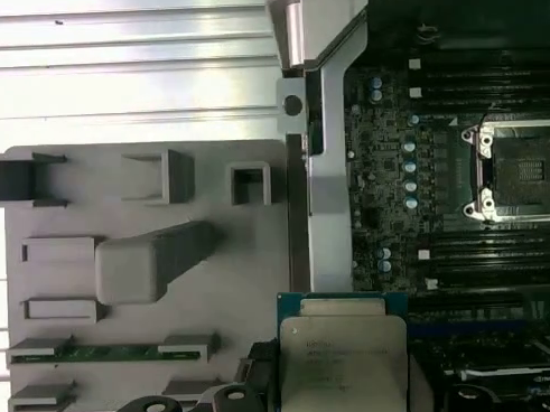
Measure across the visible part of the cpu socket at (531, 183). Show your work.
True size ≈ 7.5 cm
Opposite edges: (531, 120), (532, 221)
Apparent size = √((532 − 531)² + (221 − 120)²) = 101 px
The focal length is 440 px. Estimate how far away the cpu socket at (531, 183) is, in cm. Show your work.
Distance = focal length × true size / apparent size = 440 × 7.5 / 101 = 32.7 cm
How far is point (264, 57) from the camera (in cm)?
34.5
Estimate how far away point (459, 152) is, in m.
0.329
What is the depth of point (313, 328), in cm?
14.6
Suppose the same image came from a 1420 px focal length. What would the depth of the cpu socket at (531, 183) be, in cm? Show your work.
Distance = focal length × true size / apparent size = 1420 × 7.5 / 101 = 105.4 cm
